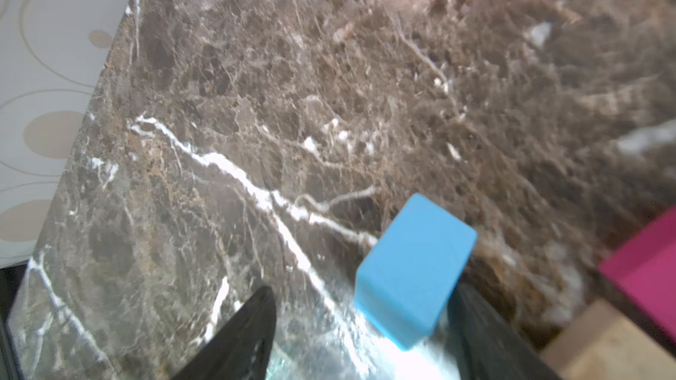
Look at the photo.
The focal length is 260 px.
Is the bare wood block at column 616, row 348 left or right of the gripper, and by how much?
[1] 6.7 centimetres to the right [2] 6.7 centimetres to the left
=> 1
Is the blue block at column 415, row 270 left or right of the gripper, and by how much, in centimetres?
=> 1.7 centimetres to the right
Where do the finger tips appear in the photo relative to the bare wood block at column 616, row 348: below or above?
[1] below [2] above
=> 2
